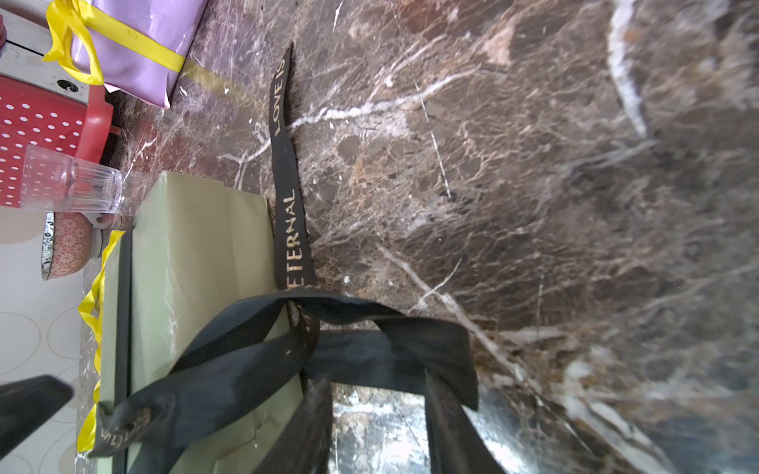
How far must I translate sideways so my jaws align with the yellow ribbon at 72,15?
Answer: Left: 28.2 centimetres
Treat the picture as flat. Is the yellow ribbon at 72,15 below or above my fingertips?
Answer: Above
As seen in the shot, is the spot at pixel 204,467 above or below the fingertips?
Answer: Below
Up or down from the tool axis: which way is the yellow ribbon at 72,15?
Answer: Up
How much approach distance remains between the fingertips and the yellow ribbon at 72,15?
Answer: Approximately 23.6 centimetres
